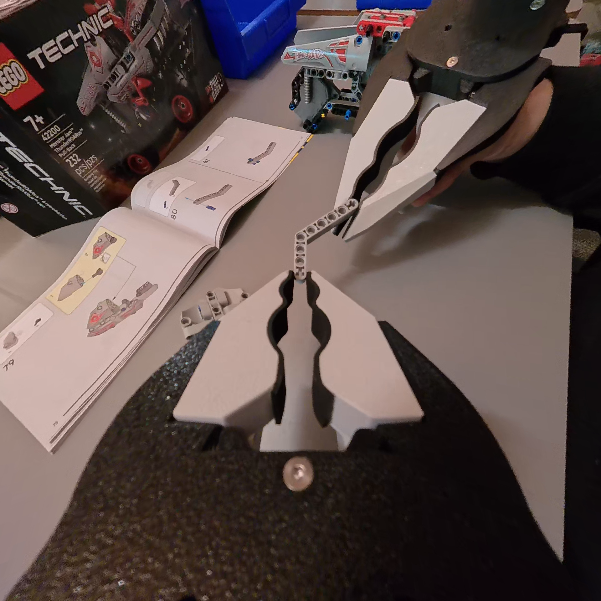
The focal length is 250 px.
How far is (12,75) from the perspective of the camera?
0.623ft

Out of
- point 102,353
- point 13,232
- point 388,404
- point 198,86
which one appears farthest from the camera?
point 198,86

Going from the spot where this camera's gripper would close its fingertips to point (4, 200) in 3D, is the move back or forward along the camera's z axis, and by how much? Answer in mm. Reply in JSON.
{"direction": "forward", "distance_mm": 92}

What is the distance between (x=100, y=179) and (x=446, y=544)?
1.193 ft

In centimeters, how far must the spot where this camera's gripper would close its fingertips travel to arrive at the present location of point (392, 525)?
12.2

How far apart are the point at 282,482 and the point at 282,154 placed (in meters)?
0.325

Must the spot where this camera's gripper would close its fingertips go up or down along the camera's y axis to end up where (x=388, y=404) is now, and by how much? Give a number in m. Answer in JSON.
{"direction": "down", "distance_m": 0.042}

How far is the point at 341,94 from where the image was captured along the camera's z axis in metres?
0.287

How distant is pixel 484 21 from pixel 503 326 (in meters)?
0.184

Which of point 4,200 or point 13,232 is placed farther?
point 13,232

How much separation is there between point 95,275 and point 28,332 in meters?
0.072

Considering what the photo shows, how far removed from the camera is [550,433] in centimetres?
15.1

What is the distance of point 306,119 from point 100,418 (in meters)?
0.362

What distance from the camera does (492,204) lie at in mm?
231

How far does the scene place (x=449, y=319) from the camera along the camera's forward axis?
18.9 centimetres

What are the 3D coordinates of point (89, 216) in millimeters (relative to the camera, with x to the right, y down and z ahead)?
(-236, -94, 282)

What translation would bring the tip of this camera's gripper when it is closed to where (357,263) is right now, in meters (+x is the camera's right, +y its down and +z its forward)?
(0.049, -0.018, 0.068)

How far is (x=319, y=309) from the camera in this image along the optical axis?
0.339 feet

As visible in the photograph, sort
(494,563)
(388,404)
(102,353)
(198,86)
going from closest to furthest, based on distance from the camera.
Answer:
(494,563), (388,404), (102,353), (198,86)

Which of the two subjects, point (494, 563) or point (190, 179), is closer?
point (494, 563)

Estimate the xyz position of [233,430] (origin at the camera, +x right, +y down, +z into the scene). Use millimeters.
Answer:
(-16, 31, 60)

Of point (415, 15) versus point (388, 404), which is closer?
point (388, 404)

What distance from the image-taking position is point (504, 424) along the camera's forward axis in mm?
155

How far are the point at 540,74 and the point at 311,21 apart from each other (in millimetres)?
521

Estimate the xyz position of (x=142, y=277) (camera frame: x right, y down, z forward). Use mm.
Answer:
(-144, -21, 229)

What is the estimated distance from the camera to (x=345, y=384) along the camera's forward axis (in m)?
0.072

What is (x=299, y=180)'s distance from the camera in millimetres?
276
